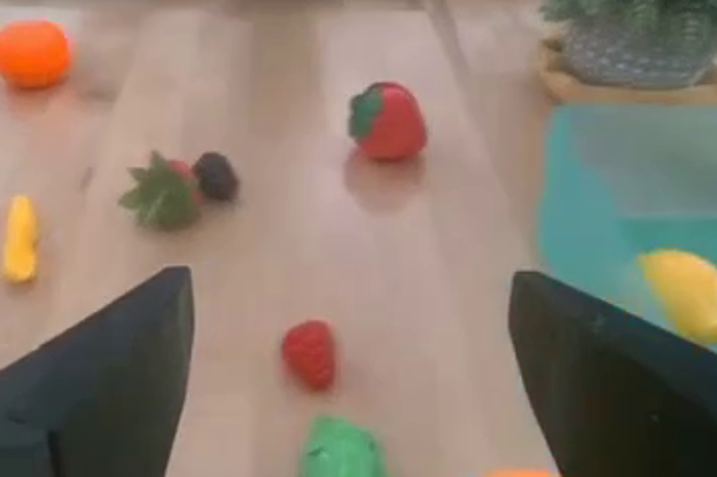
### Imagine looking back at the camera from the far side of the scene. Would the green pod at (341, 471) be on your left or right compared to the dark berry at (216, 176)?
left

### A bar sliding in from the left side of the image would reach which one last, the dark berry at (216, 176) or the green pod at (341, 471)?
the green pod

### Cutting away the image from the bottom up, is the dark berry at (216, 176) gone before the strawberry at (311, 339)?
no

